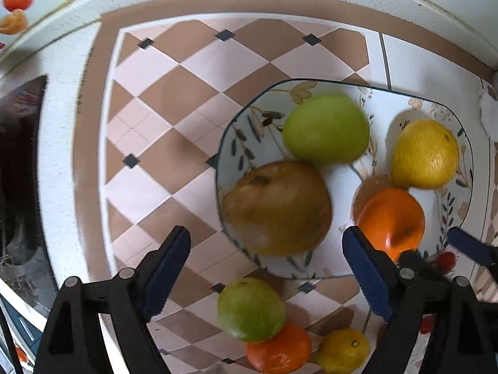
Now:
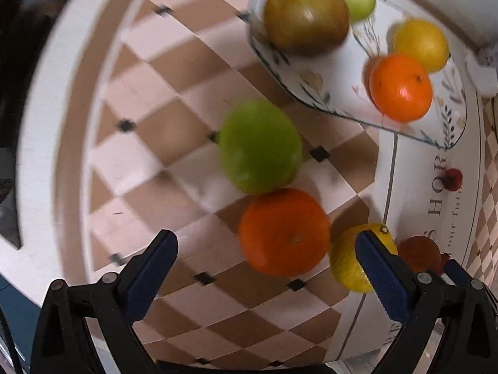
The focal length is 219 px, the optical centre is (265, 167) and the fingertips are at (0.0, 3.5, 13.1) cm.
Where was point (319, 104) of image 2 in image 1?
[299, 271]
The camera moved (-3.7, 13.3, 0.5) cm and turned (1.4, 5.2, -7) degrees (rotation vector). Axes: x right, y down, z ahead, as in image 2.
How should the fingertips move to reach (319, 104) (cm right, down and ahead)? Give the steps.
Match in image 1: (299, 271)
Lens distortion: too large to triangulate
Depth ≈ 15.5 cm
Right of the camera ≈ 4.1 cm
Down from the camera ≈ -4.7 cm
Offset = (right, down, depth) − fingertips = (4.1, -4.7, 15.5) − (0.0, 3.5, 13.1) = (4.1, -8.2, 2.4) cm
Would the fingertips close on that exact spot? no
